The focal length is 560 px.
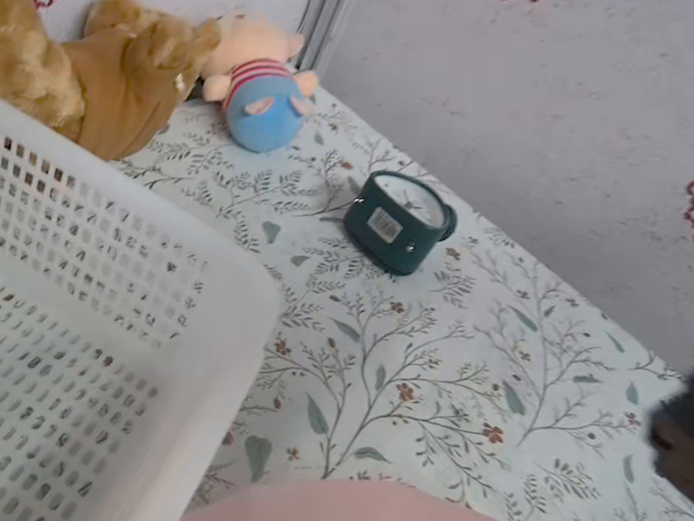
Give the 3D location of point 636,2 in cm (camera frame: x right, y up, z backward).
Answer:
(26.2, 22.9, -64.8)

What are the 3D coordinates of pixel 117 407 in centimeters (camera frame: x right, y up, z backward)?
(-15.2, -9.1, -33.9)

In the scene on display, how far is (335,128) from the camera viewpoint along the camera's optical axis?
712mm

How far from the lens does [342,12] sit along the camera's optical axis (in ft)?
2.62

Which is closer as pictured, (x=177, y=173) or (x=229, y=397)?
(x=229, y=397)

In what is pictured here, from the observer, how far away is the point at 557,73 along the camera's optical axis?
27.71 inches

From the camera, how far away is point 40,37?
341 millimetres

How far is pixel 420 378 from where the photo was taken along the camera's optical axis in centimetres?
48.6

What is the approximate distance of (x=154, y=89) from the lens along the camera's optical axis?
1.472 ft

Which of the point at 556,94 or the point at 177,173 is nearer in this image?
the point at 177,173

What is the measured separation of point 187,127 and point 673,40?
472 millimetres

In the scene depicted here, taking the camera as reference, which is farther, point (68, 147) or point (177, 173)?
point (177, 173)

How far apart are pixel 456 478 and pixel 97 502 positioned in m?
0.26

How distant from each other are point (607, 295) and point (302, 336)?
0.43m

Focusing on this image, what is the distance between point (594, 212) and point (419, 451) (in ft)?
1.33

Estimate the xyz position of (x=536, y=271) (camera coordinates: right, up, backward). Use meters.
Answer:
(0.190, -0.014, -0.673)

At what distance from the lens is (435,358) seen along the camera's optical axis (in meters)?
0.51

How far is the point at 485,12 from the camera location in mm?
724

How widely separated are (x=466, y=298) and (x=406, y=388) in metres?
0.15

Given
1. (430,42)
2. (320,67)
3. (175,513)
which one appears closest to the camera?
(175,513)

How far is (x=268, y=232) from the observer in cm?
52.8

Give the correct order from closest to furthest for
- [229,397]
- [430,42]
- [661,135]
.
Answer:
[229,397] < [661,135] < [430,42]

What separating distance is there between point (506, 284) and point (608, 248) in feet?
0.53
